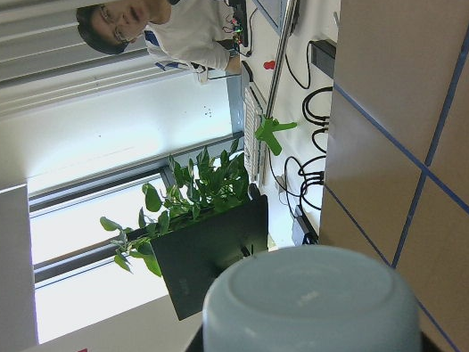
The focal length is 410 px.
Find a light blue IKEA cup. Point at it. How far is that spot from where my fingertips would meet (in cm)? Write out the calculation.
Where the fingertips would meet: at (304, 331), depth ~ 16.0 cm
Light blue IKEA cup: at (318, 320), depth ~ 9.7 cm
Ahead = object depth - fingertip depth = 9.7 - 16.0 = -6.3 cm
Right of the fingertips ~ -0.1 cm
Down from the fingertips ~ -2.5 cm
Distance = sqrt(ahead**2 + right**2 + down**2) = sqrt((-6.3)**2 + (-0.1)**2 + (-2.5)**2) = 6.8 cm
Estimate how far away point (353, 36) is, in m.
0.612
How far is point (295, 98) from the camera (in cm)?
105.2
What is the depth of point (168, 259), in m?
1.071
